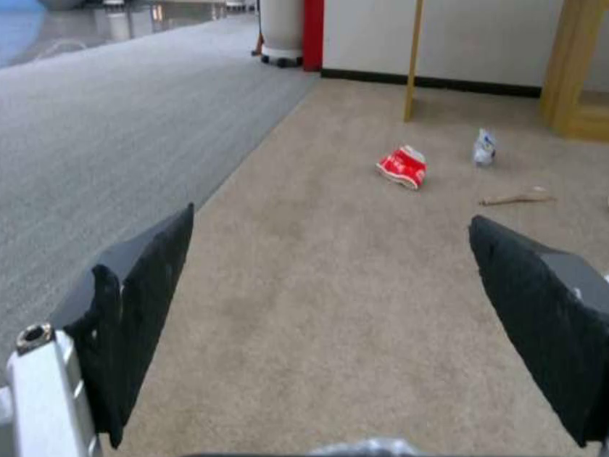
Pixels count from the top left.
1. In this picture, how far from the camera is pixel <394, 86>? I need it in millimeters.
~2151 mm.
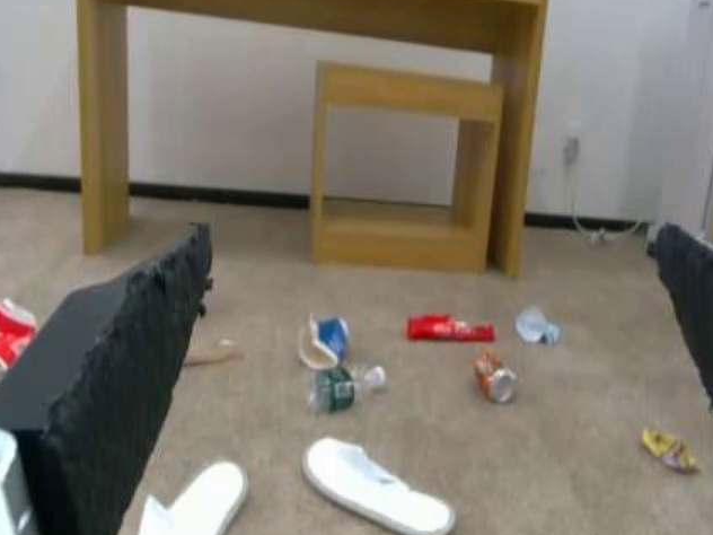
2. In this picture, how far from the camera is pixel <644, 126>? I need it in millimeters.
~2441 mm.
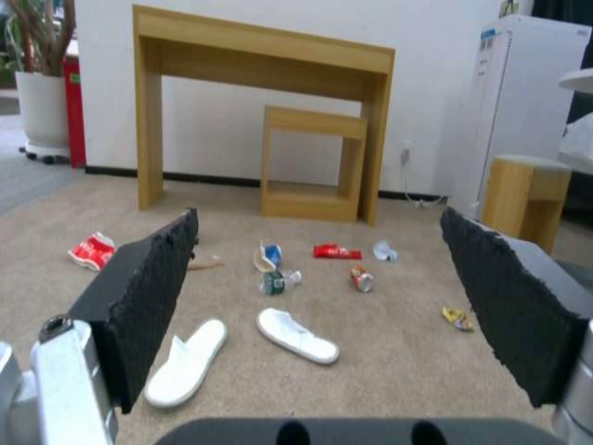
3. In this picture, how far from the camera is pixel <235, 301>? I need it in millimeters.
~1012 mm.
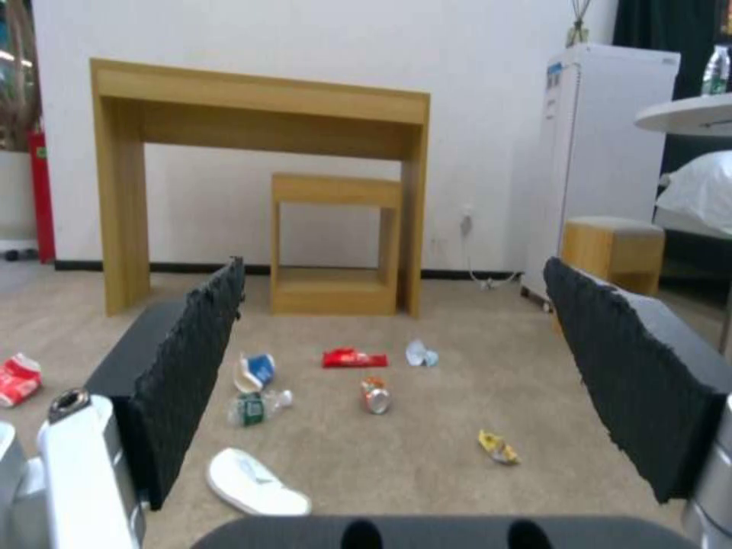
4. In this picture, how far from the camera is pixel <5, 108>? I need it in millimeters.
~2215 mm.
